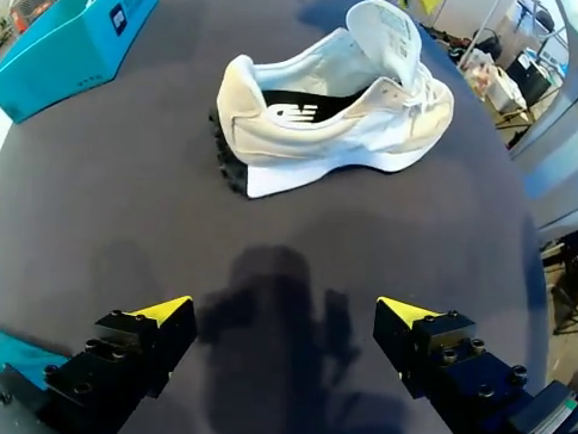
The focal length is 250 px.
Give the 3D distance separating point 435,178 and point 473,92. I need it in m.
0.271 metres.
Let me know whether point 462,126 is farther from the camera than 0.1 metres.
Yes.
In the actual world, point 120,295 is how far from point 168,276, in m?
0.059 metres.
I'd like to know which is nearer the camera: point 454,129 or point 120,295.
Point 120,295.
which one closer to camera, point 168,276 or point 473,92?
Point 168,276.
